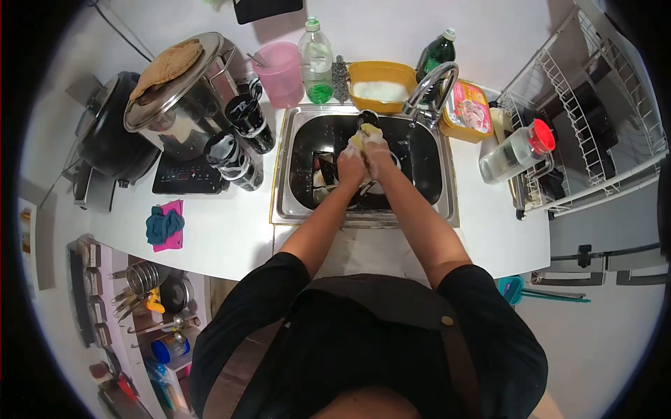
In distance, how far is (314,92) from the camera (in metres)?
0.514

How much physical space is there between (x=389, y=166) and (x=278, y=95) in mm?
374

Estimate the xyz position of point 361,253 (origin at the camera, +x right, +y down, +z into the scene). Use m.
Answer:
(0.038, 0.108, 0.478)

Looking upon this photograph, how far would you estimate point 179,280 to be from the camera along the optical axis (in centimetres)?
102.8

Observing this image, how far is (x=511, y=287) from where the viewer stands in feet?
3.920

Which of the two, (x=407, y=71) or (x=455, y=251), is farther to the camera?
(x=407, y=71)

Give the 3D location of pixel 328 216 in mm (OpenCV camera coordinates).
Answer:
(-30, 20, 393)

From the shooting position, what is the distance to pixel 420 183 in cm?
69.5

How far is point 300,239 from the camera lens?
368 mm

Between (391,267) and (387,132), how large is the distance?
40.4 cm

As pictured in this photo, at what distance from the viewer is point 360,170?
43.2cm

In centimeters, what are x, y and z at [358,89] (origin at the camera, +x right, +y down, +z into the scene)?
(4.0, -33.5, 55.4)

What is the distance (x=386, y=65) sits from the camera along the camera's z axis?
20.07 inches

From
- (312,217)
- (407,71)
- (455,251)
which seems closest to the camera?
(455,251)

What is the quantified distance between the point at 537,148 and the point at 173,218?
3.007 ft

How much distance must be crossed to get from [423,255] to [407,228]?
58 millimetres

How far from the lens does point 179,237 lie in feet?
1.529

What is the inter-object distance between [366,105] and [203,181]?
45.0 centimetres

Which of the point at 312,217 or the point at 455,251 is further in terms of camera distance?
the point at 312,217

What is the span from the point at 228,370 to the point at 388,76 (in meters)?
0.693

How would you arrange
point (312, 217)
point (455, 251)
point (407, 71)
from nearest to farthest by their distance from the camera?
1. point (455, 251)
2. point (312, 217)
3. point (407, 71)

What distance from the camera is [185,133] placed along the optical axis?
44.5 centimetres
